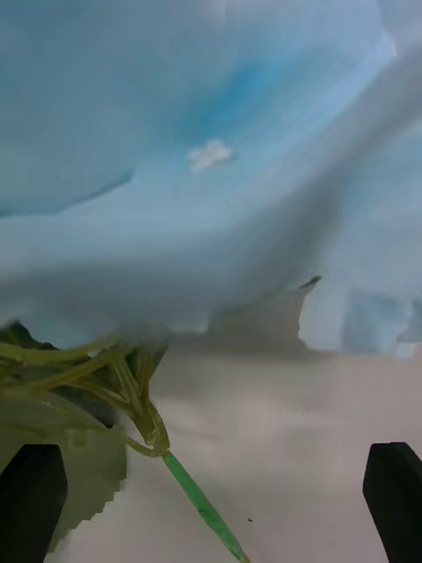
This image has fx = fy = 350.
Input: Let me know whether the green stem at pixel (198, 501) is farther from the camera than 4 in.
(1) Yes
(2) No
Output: 1
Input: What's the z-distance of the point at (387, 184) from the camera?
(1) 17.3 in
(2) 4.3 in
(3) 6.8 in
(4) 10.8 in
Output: 2
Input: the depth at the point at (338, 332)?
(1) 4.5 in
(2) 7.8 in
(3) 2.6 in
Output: 1
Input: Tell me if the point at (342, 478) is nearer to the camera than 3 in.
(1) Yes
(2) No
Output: 2
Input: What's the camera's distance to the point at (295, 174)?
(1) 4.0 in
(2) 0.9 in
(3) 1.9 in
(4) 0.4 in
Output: 1
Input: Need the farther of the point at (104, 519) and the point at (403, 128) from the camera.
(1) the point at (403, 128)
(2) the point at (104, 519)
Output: 2
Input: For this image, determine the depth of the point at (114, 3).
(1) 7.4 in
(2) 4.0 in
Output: 2
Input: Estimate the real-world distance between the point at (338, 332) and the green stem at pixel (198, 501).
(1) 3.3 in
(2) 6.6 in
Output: 1
